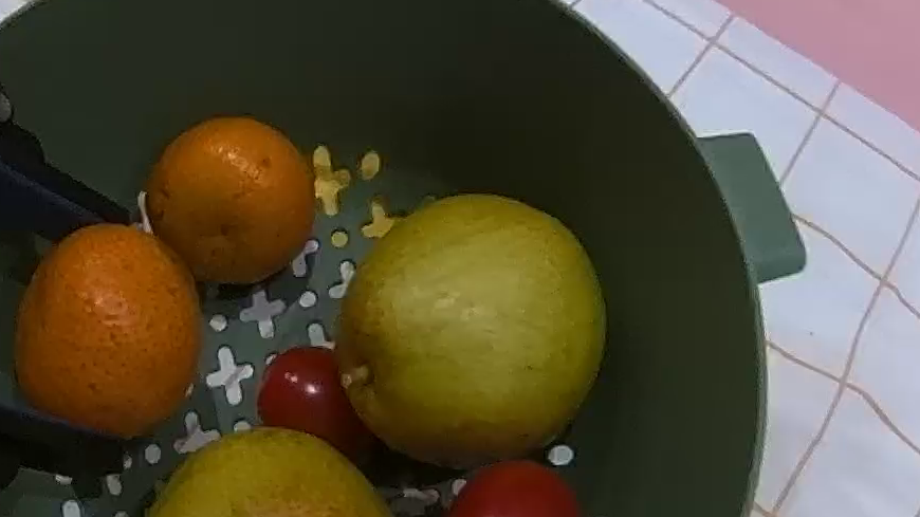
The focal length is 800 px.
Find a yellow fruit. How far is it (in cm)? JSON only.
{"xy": [475, 318], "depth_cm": 16.1}
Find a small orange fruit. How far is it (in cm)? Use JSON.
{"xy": [111, 322], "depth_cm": 14.3}
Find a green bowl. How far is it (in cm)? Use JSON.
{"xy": [364, 41], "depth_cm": 18.7}
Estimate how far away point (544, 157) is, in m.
0.19
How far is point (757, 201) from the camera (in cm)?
15.9
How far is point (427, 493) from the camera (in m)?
0.19
